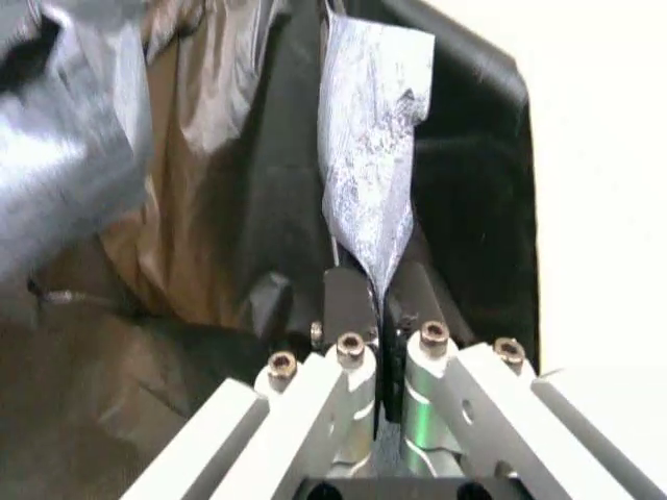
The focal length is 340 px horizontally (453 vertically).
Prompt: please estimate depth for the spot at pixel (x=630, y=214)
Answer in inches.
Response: 9.5 in, roughly.

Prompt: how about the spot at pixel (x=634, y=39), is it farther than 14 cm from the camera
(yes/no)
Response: yes

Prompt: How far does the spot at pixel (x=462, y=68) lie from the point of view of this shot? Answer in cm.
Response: Approximately 22.2 cm.

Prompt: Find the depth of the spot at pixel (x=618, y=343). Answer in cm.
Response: It's roughly 27.1 cm from the lens.

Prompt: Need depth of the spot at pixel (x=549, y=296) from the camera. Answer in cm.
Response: I'd say 28.1 cm.

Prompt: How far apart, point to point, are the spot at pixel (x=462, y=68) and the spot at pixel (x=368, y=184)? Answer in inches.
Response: approx 5.8 in

